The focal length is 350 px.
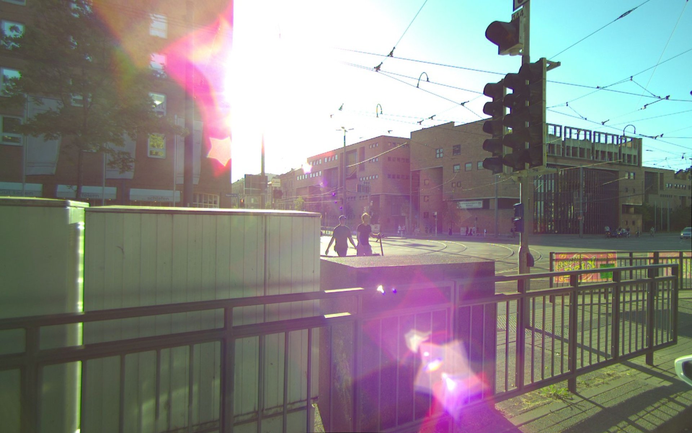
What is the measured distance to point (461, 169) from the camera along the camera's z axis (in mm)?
67532

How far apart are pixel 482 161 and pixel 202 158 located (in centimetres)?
2522

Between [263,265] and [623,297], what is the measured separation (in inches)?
405

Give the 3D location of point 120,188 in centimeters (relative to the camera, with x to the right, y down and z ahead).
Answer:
(-1545, -197, 2404)

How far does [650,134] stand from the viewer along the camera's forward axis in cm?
1564

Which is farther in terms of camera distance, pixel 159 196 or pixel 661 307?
pixel 159 196

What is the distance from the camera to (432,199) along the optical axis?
241 feet

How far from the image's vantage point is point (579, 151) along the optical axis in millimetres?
72474

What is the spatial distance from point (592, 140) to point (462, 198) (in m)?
30.0

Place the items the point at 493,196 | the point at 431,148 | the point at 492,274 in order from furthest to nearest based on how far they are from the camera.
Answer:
the point at 431,148 > the point at 493,196 > the point at 492,274

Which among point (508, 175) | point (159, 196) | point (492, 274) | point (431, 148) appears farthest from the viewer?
point (431, 148)

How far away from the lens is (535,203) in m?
65.1

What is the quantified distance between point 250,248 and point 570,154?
68861mm

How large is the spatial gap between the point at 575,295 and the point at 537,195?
213 ft

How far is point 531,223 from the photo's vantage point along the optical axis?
65.2 meters

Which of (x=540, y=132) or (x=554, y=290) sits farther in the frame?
(x=554, y=290)

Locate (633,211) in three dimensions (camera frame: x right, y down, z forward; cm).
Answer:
(6142, -160, 7647)

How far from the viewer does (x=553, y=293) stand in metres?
7.50

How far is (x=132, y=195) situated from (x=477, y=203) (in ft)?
184

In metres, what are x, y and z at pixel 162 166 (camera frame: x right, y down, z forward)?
(-13.31, -3.59, 25.41)

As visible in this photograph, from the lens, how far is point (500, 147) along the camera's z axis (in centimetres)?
521

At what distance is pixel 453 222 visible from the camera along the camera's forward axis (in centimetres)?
6259

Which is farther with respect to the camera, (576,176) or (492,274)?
(576,176)
